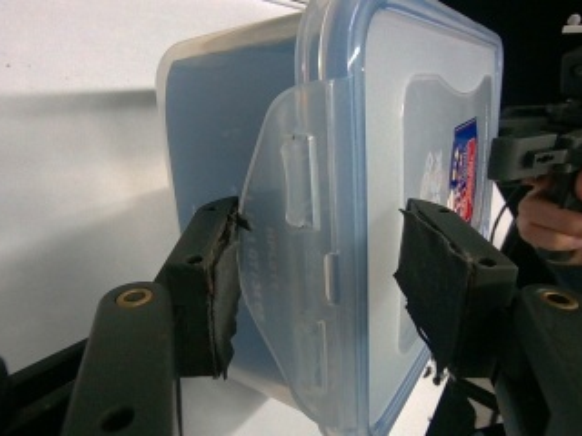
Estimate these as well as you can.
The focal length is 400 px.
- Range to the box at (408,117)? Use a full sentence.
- Judging by eye, the box at (408,117) is 12.8 cm from the camera.
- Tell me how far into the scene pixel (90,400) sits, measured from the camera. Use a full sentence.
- Looking through the camera, pixel (90,400) is about 5.0 cm away.
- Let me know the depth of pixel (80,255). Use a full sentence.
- Pixel (80,255) is at a depth of 13.1 cm.
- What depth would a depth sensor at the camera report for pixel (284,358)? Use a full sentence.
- The camera depth at pixel (284,358) is 12.2 cm.
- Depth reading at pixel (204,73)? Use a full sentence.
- Pixel (204,73) appears at a camera distance of 11.9 cm.
